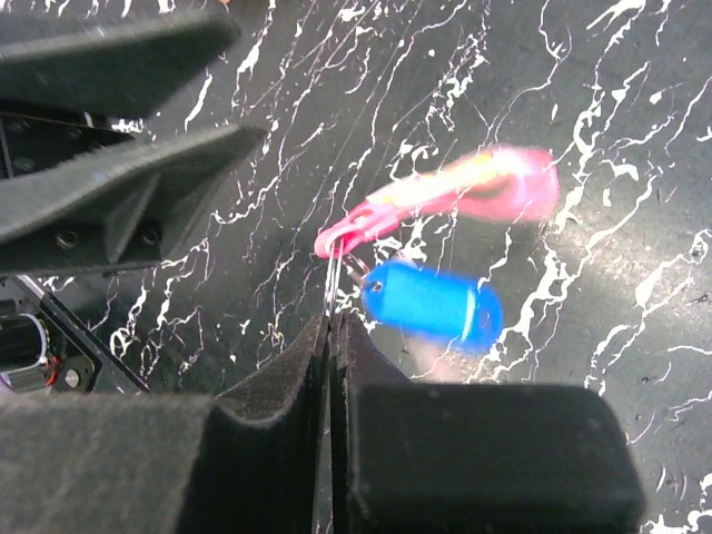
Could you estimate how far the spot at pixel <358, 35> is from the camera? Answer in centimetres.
Around 35.5 centimetres
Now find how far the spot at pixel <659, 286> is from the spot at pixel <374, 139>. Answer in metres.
Around 0.228 metres
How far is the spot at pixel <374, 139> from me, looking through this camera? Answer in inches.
Around 13.9 inches
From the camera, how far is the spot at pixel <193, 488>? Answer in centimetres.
Around 2.9 centimetres
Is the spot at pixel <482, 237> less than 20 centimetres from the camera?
No
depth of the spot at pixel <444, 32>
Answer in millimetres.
Around 328 millimetres
